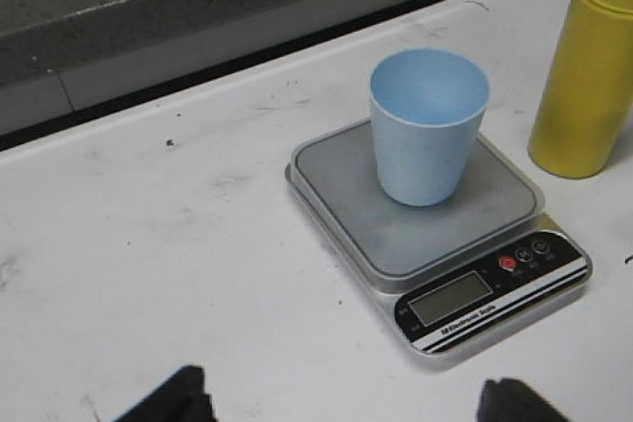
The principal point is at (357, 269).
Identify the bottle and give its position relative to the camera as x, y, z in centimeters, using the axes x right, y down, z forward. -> (16.4, -15.7, 41.3)
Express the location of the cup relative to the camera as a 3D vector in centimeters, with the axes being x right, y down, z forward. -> (4.8, -12.0, 43.7)
